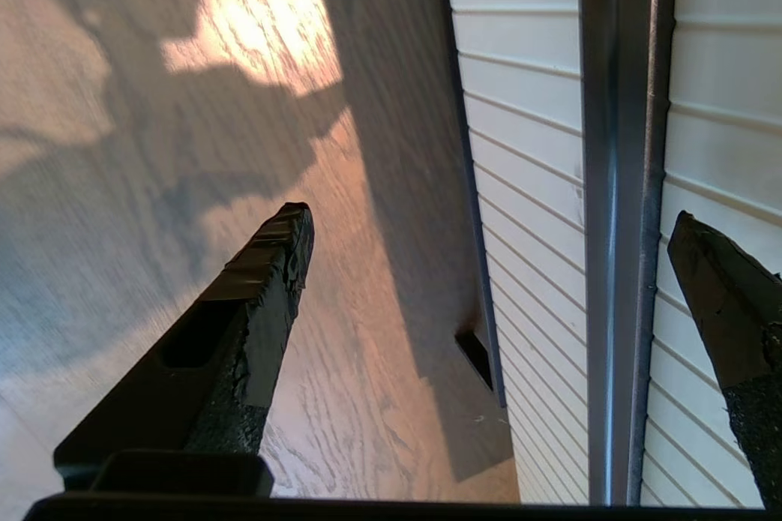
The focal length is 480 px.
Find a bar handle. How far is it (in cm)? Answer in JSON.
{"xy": [619, 244], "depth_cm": 16.5}
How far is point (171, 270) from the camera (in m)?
0.365
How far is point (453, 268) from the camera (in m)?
0.468
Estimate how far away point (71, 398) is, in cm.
37.4
